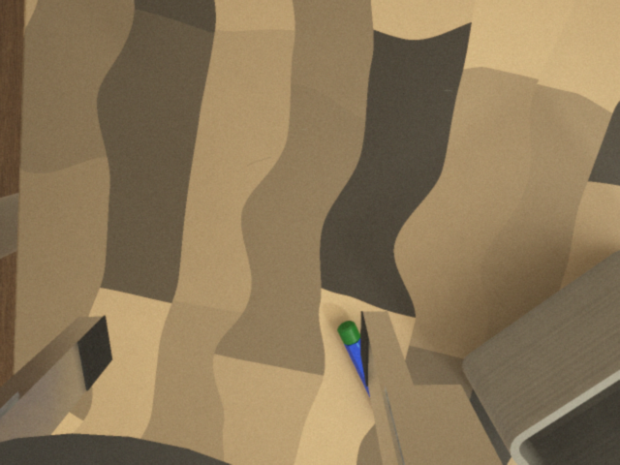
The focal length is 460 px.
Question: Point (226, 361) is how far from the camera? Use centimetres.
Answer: 25.4 cm

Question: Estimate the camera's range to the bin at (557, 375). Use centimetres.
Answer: 19.9 cm

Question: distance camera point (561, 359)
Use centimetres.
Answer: 20.5 cm

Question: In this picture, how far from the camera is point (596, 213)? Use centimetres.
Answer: 23.0 cm

